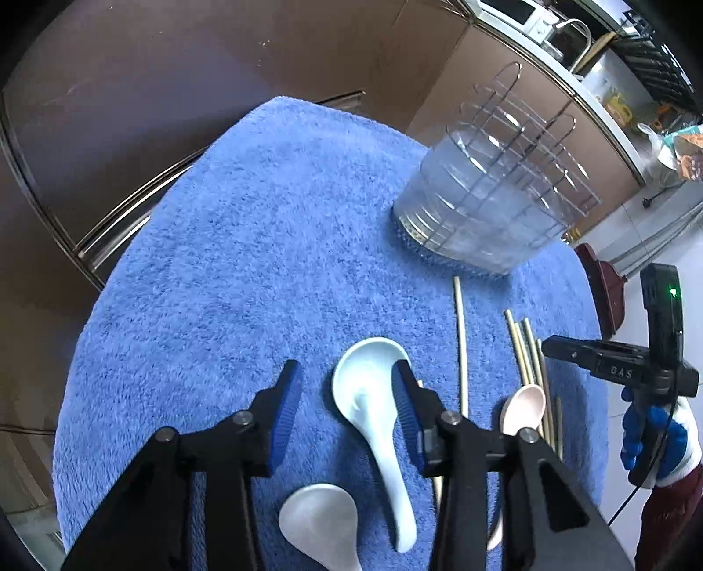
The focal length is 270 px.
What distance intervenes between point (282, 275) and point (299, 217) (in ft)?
0.172

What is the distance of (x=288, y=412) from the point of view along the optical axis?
0.091m

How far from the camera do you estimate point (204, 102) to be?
18.9 cm

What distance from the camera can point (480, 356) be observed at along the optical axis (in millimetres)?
197

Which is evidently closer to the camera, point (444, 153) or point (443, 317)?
point (444, 153)

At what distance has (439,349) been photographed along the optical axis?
0.187 meters

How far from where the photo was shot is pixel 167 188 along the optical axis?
0.225 meters

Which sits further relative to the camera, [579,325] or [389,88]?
[389,88]

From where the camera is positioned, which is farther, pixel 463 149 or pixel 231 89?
pixel 231 89

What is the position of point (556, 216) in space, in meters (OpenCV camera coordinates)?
(0.163, -0.062, 0.158)

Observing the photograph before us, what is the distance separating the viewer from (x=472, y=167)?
0.476ft

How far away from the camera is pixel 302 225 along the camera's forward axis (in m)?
0.193

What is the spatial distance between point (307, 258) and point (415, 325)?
90mm

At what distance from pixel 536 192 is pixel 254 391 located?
0.224 metres

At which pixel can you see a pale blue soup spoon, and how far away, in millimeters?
(378, 421), 147 millimeters

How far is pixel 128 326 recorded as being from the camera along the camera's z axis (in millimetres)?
122

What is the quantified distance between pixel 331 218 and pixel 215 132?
186mm

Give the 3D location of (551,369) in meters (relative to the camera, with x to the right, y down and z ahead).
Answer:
(0.220, 0.080, 0.222)
